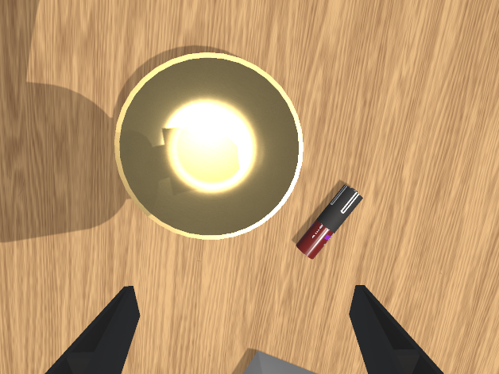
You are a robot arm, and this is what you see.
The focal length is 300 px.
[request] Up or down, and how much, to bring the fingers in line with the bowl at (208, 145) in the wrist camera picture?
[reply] 1.1 centimeters up
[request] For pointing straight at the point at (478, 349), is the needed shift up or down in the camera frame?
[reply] down
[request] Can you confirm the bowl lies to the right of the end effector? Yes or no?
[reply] no
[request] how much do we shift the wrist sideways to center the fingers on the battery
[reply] 6.6 centimeters right
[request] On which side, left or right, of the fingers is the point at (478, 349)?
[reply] right
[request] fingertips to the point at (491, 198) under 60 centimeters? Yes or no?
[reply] yes
